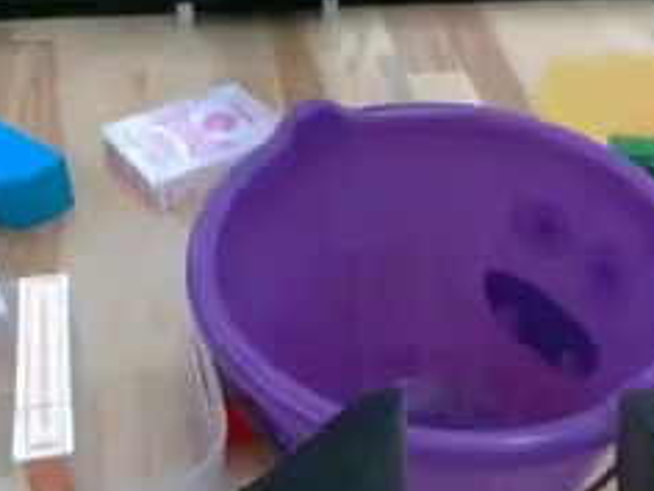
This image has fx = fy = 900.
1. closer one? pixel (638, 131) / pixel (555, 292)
Pixel (555, 292)
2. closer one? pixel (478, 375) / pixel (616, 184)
Pixel (616, 184)
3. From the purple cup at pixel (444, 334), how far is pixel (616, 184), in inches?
4.3 in
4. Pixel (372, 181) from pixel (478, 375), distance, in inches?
4.1 in
